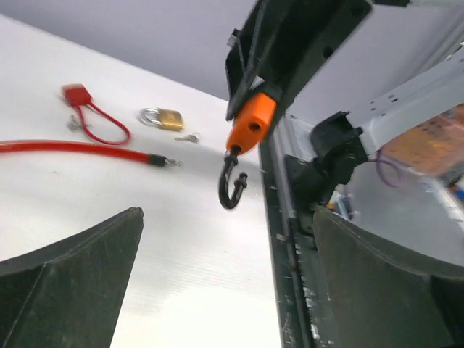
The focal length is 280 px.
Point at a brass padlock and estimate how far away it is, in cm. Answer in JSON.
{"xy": [164, 119], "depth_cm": 49.0}
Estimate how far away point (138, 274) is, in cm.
29.6
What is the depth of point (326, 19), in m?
0.200
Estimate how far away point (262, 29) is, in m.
0.201
